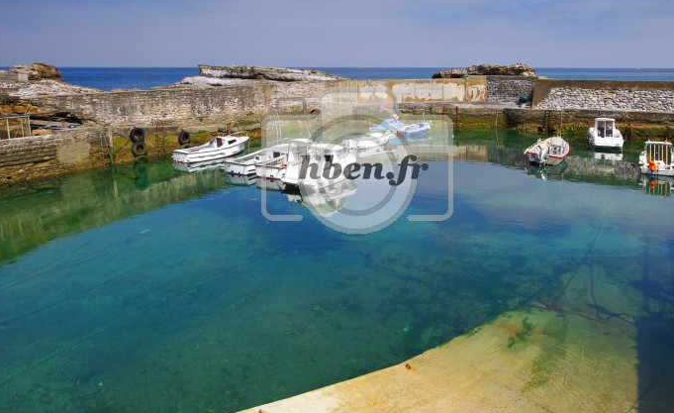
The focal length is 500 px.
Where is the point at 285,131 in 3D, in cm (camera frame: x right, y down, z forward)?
(-257, -386, 2499)

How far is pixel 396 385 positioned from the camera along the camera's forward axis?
535 centimetres

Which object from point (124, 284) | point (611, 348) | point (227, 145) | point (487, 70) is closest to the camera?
point (611, 348)

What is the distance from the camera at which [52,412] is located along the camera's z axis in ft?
20.4

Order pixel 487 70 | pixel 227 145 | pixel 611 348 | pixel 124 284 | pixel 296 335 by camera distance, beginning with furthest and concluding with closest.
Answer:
pixel 487 70 → pixel 227 145 → pixel 124 284 → pixel 296 335 → pixel 611 348

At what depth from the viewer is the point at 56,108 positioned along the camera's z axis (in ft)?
64.3

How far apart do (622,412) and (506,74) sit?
108 ft

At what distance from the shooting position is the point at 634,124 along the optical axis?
23673 millimetres

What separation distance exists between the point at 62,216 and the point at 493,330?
12.3 m

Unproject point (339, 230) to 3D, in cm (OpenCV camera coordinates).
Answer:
(9, 56, 1255)

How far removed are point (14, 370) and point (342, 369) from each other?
4.45 m

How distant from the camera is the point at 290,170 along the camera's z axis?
1605cm

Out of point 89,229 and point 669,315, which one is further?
point 89,229

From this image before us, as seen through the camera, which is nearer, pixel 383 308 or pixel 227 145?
pixel 383 308

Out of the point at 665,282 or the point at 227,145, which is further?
the point at 227,145

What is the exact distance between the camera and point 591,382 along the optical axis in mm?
5565

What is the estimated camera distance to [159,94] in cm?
2201

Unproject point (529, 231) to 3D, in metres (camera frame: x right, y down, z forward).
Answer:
(4.59, 0.56, 11.72)

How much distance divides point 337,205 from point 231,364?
26.4ft

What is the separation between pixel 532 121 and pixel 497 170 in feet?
31.7

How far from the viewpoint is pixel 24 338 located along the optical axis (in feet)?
26.1

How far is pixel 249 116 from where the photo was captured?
2501 centimetres

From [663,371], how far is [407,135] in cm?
1806
